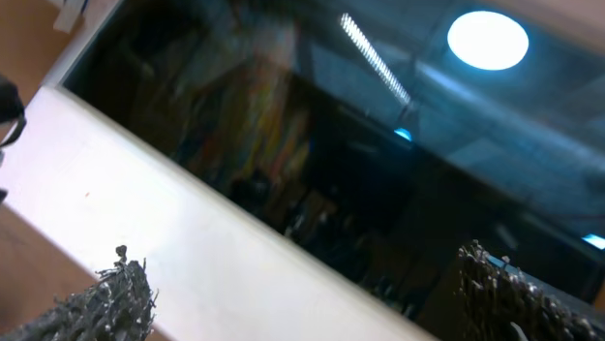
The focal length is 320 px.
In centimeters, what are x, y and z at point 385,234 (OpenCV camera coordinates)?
(28.5, 22.0, 108.0)

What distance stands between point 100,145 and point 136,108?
1.084 feet

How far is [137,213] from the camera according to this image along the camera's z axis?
35.14 inches

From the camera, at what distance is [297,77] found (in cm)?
129.9

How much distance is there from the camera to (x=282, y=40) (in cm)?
133.8

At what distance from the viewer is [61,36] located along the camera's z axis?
101.4cm

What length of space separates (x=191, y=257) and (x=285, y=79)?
791 millimetres

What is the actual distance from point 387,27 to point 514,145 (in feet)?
2.188

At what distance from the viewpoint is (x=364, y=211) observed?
1121 mm

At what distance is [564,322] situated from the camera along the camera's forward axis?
0.061 meters

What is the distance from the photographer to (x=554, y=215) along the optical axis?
110.9cm

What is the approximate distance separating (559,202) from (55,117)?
1724mm

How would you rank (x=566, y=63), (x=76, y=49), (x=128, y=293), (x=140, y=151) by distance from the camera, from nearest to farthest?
(x=128, y=293) → (x=140, y=151) → (x=76, y=49) → (x=566, y=63)

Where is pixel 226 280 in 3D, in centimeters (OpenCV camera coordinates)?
(-20.5, 29.5, 83.8)

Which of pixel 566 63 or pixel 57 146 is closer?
pixel 57 146

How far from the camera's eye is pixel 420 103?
4.056ft

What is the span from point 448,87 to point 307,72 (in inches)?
22.18

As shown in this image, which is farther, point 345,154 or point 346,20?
point 346,20

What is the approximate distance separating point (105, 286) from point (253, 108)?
123.6 cm

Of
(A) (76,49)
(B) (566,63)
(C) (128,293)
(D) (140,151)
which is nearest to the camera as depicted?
(C) (128,293)

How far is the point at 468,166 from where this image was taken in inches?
45.82

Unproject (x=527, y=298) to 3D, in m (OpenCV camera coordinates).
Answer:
(0.050, 0.028, 0.070)

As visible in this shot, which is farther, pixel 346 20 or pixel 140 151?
pixel 346 20
